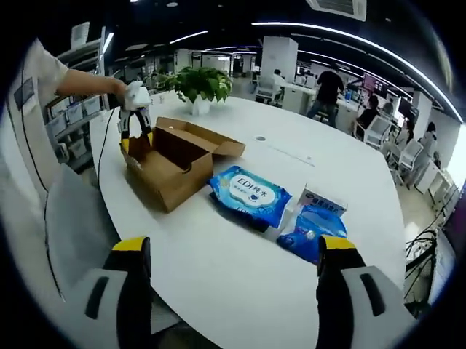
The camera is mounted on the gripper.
Out of the potted plant at pixel (196, 86) and the blue wipes pack at pixel (242, 190), closest to the camera is the blue wipes pack.
Physically, the blue wipes pack at pixel (242, 190) is about 17.4 centimetres in length.
